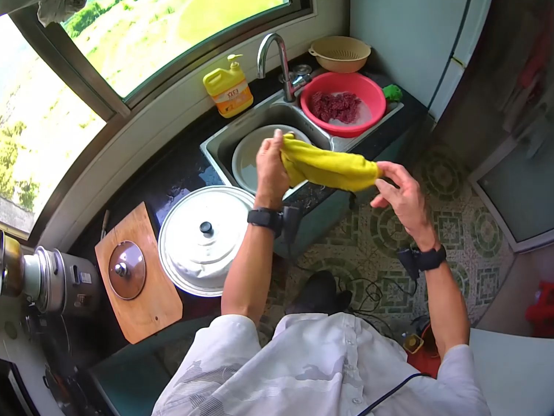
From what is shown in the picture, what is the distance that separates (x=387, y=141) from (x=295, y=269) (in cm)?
96.5

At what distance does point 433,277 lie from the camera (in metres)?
0.314

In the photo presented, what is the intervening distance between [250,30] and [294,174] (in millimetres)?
619

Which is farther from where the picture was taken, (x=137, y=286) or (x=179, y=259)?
(x=137, y=286)

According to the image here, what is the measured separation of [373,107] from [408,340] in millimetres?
1138

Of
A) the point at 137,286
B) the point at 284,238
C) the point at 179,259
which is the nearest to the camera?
the point at 284,238

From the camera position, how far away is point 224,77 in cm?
68.0

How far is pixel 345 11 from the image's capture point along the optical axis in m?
0.740

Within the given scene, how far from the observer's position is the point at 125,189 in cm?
79.4

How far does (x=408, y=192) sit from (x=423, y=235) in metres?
0.078

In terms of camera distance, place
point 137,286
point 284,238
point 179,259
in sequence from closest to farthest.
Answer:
point 284,238, point 179,259, point 137,286

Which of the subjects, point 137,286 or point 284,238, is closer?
point 284,238

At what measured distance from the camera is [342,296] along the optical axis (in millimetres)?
1249

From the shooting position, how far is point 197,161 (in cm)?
83.9

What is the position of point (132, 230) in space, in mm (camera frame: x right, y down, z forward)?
(-564, 91, 746)

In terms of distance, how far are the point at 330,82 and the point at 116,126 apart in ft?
2.810

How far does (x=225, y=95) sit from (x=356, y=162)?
0.570 meters

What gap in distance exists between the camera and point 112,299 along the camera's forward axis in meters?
0.664

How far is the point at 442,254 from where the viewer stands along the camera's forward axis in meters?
0.307

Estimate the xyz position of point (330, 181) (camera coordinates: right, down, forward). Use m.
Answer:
(0.115, -0.058, 0.477)

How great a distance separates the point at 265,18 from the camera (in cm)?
62.7

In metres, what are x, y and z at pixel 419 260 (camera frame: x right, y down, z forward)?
(0.258, 0.097, 0.344)
